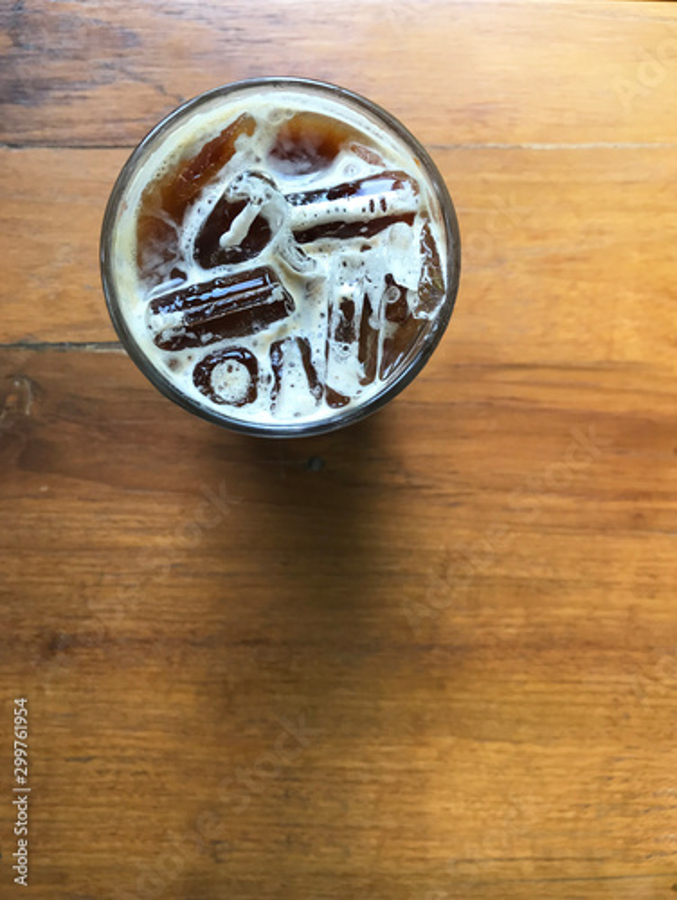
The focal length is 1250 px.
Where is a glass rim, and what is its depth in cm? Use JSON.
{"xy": [341, 414], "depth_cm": 29.3}
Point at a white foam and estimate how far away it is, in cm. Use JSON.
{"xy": [283, 254], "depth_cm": 29.0}
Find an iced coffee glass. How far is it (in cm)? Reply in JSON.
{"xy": [281, 258], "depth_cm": 29.1}
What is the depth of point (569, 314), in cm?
33.7
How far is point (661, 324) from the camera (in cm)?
33.9
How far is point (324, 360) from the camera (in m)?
0.29
